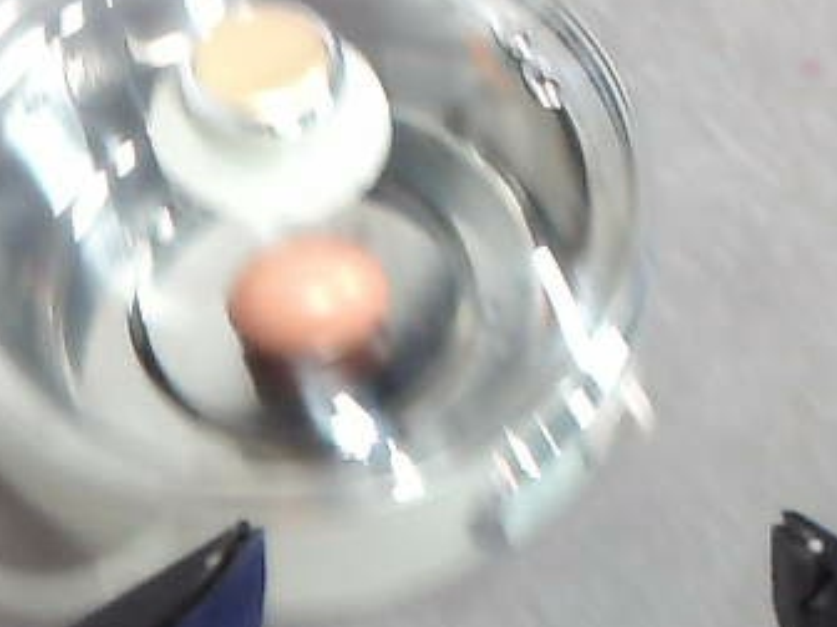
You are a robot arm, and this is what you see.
**Question:** For a person standing where the camera is and facing the same way, which hand, left or right, is farther from the pot near (267, 227)?
**Answer:** Right

**Question:** If I nudge the brown egg near (310, 297) horizontally to increase its separation from the gripper, does it move right or left?
**Answer:** Left

